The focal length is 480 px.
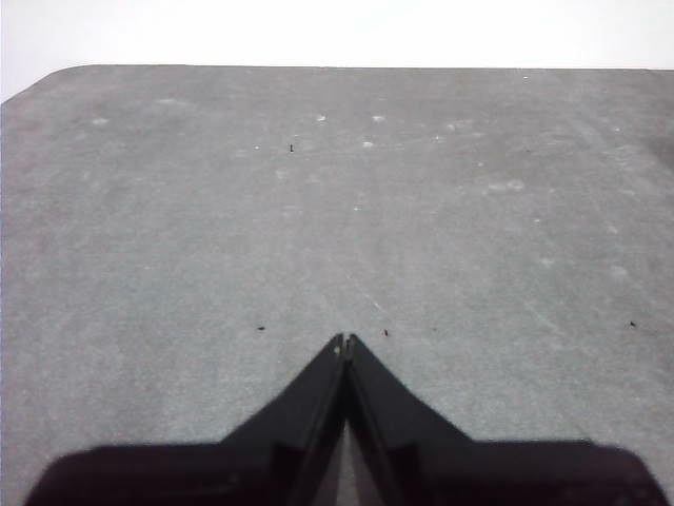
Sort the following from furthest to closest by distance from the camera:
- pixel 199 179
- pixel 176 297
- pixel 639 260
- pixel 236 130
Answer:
pixel 236 130, pixel 199 179, pixel 639 260, pixel 176 297

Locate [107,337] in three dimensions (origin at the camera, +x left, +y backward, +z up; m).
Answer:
(0.133, -0.270, -0.047)

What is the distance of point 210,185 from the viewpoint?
1.363 feet

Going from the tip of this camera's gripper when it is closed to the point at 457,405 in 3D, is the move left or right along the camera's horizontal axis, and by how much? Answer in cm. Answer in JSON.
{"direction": "right", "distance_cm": 5.6}

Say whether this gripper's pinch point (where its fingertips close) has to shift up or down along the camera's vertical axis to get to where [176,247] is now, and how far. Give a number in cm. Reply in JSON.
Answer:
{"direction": "up", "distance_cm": 3.2}

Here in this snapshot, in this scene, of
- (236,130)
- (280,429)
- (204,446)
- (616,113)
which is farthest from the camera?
(616,113)

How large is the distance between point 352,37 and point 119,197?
0.437 m

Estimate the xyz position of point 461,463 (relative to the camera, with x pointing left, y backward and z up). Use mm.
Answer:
(-13, -54, -24)

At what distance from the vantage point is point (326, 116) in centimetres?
55.0

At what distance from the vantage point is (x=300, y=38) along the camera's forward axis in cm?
68.3

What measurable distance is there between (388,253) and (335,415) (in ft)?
0.783

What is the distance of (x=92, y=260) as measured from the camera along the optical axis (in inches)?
12.86

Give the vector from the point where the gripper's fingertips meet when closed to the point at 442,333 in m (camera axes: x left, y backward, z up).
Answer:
(-0.057, -0.144, -0.019)

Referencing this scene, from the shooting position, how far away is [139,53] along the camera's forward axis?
0.689 m

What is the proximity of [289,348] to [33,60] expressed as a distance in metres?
0.680

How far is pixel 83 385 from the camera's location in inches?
9.62

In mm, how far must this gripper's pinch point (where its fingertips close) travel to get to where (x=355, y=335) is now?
144

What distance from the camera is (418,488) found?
0.054m

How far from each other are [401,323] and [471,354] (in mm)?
43

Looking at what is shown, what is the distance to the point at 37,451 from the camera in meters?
0.214

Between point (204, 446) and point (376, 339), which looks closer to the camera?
point (204, 446)

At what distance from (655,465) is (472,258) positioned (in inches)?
6.27

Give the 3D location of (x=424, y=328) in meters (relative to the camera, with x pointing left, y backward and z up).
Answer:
(-0.047, -0.281, -0.044)

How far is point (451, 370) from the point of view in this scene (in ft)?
0.839

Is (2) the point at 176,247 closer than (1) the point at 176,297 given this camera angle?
No

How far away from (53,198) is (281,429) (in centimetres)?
39.1

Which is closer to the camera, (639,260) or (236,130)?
(639,260)
